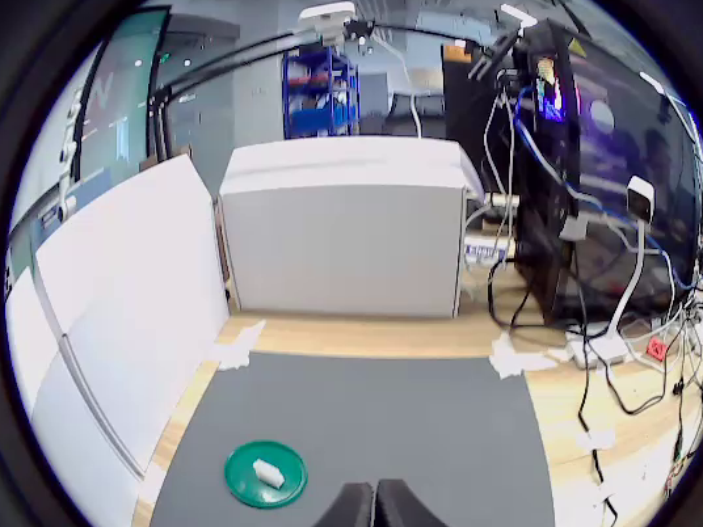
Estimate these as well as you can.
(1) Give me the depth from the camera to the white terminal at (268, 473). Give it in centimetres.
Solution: Somewhere near 27.2 centimetres.
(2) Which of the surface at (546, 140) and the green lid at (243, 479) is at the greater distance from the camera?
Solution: That would be the surface at (546, 140).
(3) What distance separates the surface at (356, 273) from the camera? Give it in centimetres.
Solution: 51.5 centimetres from the camera.
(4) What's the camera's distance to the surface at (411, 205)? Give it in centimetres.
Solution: About 45.8 centimetres.
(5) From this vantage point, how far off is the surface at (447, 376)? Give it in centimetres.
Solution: I'd estimate 40.9 centimetres.
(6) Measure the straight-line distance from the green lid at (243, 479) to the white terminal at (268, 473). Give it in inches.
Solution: Around 1.4 inches, point to point.
